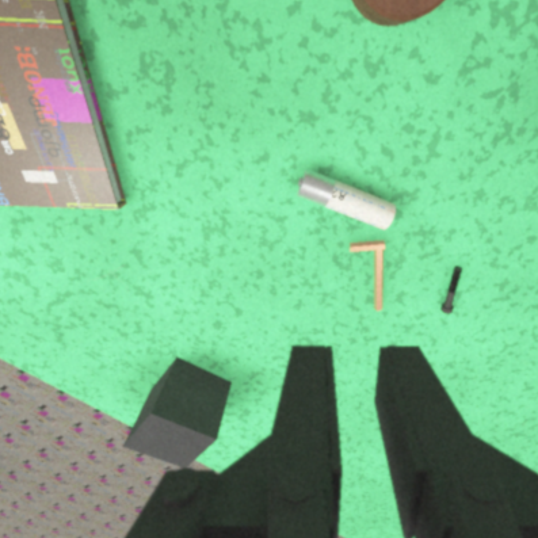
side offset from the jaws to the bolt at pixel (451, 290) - Right 75 mm
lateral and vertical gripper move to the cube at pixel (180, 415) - Left 96 mm, down 117 mm
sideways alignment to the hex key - Right 28 mm
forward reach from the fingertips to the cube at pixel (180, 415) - 98 mm
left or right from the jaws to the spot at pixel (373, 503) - Right
